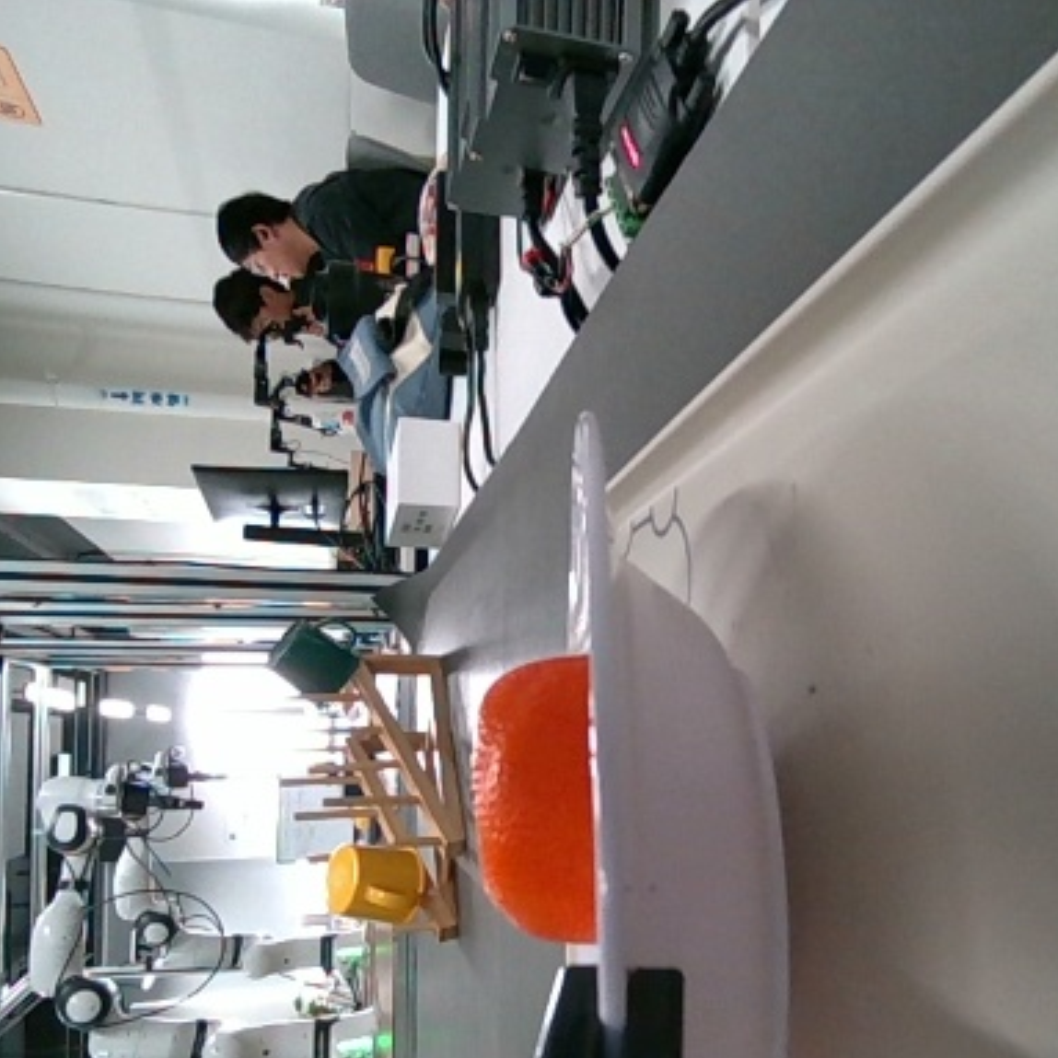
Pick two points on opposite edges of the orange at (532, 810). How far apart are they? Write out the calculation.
Real size ~ 5.9 cm
Endpoints: (527, 663), (537, 936)
Size in the image = sqrt((537 - 527)**2 + (936 - 663)**2) = 273 px
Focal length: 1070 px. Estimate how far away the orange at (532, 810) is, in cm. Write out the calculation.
Depth = focal length * real size / size in the image = 1070 * 5.9 / 273 = 23.1 cm
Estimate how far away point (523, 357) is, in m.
0.750
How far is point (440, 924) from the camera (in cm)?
96.7
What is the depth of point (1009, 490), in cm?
17.1
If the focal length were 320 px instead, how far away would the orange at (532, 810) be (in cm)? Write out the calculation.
Depth = focal length * real size / size in the image = 320 * 5.9 / 273 = 6.9 cm
